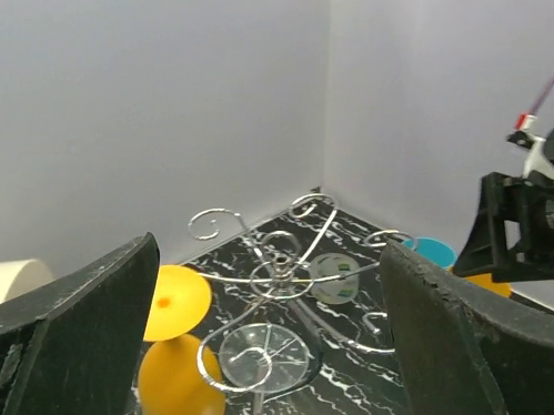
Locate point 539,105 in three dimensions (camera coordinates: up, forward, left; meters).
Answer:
(0.167, 0.709, -0.431)

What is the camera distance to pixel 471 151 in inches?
32.78

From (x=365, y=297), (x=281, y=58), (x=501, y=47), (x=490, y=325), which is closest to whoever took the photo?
(x=490, y=325)

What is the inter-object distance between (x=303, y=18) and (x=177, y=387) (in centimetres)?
80.8

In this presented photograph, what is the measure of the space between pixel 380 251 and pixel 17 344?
917mm

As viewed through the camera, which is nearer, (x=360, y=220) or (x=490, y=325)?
(x=490, y=325)

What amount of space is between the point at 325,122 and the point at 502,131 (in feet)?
1.47

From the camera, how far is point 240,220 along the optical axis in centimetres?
101.3

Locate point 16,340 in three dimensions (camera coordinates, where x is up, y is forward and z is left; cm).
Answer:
(-2.1, 7.0, 4.2)

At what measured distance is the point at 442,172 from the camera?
0.90 meters

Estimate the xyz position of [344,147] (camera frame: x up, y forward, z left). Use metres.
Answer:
(0.153, 1.093, -0.170)

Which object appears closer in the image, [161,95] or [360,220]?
[161,95]

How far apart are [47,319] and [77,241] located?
30.11 inches

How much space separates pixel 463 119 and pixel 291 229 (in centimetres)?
43.9

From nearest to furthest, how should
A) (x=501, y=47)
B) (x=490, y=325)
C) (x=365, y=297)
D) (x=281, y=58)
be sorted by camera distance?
(x=490, y=325)
(x=501, y=47)
(x=365, y=297)
(x=281, y=58)

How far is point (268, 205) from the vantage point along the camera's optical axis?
1.09 meters

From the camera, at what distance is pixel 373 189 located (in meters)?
1.07

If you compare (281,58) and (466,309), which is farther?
(281,58)

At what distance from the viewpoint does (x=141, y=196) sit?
32.85 inches

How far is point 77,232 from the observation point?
2.526 ft

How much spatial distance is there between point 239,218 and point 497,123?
561mm

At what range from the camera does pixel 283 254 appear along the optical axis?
93.9 centimetres

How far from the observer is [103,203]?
786 millimetres
